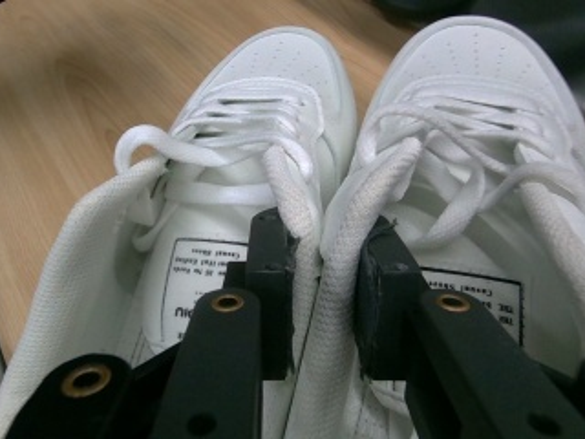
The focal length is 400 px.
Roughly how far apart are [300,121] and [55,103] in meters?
0.267

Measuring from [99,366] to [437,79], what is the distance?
16.8 cm

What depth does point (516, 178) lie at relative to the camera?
4.35 inches

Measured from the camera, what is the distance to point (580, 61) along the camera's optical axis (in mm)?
246

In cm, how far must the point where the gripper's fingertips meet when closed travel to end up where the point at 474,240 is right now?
5.5

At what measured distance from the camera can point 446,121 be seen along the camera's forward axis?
13.7 cm

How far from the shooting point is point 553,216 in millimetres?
94

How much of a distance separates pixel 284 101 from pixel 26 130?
0.854 ft

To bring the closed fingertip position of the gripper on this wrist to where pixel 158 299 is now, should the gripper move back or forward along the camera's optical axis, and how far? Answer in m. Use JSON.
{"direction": "forward", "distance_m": 0.026}

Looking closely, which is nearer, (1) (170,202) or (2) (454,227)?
(2) (454,227)

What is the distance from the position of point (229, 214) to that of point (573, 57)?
0.779 ft

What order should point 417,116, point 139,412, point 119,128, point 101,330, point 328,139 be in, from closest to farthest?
point 139,412 → point 101,330 → point 417,116 → point 328,139 → point 119,128

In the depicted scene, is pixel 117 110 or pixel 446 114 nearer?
pixel 446 114

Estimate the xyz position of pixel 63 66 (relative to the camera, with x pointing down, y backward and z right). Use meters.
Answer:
(-0.139, -0.354, -0.208)

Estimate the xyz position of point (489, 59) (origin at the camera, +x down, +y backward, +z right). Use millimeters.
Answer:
(-72, -178, 88)

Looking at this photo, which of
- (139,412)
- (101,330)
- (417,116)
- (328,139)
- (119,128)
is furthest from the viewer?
(119,128)

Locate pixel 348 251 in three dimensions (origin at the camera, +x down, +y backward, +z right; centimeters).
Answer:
(0.8, -9.5, 1.3)

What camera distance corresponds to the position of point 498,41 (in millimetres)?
187

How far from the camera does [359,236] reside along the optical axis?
0.096 metres

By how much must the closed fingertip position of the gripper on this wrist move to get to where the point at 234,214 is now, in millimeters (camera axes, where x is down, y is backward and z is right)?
(-8, -40, -29)

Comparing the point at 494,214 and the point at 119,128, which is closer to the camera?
the point at 494,214

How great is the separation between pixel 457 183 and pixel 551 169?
33mm

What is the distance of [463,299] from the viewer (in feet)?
0.242

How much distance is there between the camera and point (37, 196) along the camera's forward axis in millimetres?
286

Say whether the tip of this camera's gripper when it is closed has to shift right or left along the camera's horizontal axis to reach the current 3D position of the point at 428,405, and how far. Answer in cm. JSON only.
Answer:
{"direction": "right", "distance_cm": 1.7}

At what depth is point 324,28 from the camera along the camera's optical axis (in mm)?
331

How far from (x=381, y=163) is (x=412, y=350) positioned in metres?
0.056
